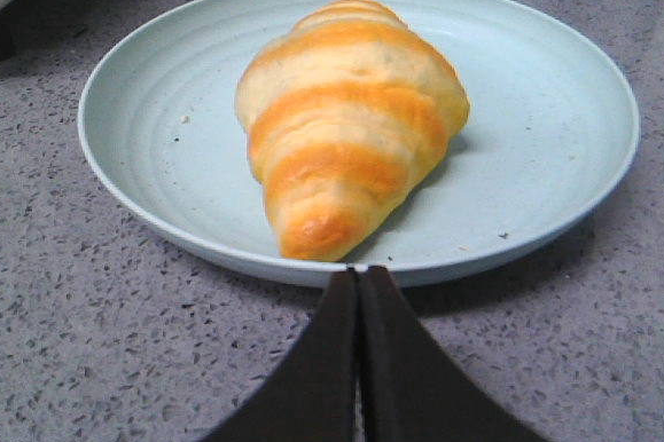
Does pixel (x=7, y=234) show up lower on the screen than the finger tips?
no
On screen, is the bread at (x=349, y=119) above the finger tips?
yes
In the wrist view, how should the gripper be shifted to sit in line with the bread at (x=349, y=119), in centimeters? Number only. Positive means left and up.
(0.4, 2.1)
